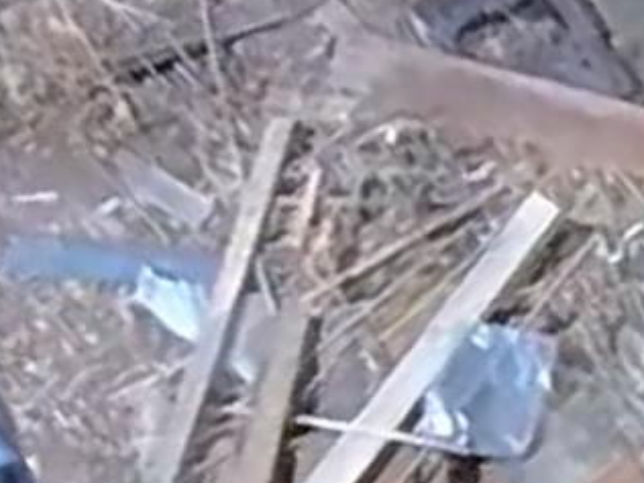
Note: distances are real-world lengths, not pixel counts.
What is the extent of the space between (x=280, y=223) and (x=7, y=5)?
0.234 m

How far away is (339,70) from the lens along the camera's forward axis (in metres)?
0.968

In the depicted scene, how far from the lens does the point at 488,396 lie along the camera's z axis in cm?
85.6

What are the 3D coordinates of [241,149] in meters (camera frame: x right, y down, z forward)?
(-0.049, -0.056, 0.957)

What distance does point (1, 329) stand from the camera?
929mm

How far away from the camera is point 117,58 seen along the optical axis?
0.994 m

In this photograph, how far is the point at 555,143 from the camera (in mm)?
941

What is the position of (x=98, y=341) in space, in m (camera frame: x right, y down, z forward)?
(-0.130, 0.058, 0.925)

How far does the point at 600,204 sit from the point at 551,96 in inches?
3.04

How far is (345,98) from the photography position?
3.145 ft

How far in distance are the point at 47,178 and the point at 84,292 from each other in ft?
0.259

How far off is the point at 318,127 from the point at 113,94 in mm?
134

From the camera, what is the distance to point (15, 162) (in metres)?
0.968

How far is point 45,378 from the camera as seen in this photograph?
0.922 meters

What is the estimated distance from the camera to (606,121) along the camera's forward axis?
95.0 cm

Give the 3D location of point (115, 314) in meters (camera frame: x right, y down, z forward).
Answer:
(-0.121, 0.043, 0.929)

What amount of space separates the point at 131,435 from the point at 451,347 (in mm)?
189

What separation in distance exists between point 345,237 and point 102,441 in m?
0.181
